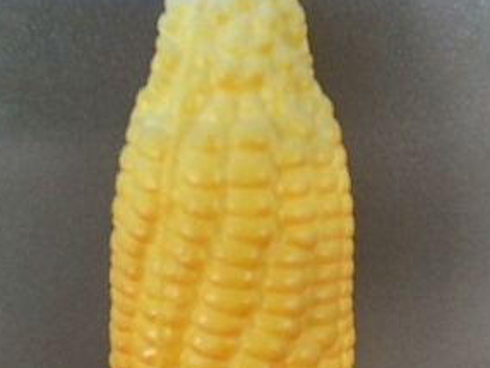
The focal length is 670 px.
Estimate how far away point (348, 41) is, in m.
0.126
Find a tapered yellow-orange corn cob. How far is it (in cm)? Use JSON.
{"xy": [230, 242], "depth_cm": 10.5}
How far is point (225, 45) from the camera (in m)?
0.102
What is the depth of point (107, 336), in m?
0.152
